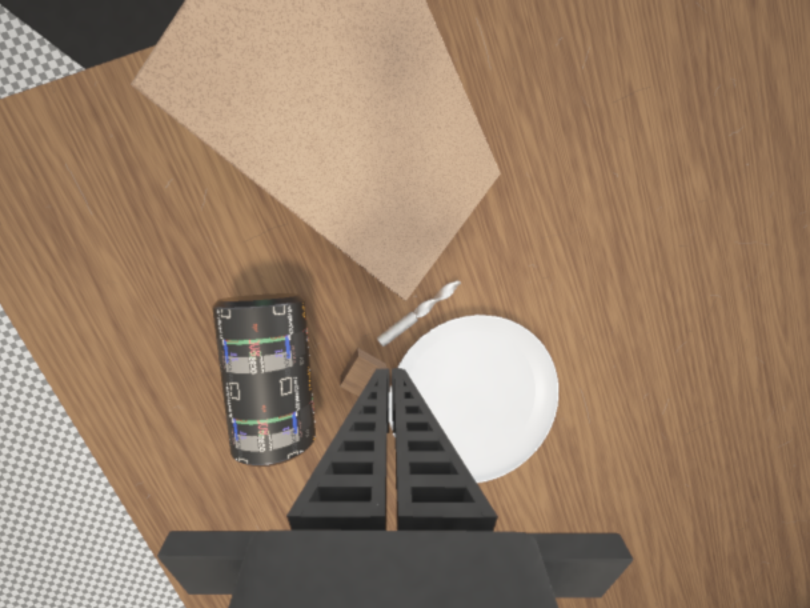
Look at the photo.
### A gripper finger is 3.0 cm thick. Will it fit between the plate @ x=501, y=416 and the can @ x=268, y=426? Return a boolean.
True

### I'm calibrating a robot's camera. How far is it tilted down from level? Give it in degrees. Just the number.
78

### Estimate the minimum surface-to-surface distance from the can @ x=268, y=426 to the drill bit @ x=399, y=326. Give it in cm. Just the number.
6.1

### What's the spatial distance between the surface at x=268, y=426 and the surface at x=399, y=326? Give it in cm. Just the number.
13.1

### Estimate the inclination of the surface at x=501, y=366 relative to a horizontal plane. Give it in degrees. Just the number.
0

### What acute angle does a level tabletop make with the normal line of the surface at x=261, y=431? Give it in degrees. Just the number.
90

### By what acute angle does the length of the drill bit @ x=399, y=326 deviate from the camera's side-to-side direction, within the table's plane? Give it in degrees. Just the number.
37

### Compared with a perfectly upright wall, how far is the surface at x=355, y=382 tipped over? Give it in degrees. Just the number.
90

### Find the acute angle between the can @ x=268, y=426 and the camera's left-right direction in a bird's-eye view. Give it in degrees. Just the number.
88

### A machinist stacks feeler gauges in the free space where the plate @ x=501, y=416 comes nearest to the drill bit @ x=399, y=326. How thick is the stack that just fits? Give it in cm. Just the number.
1.4

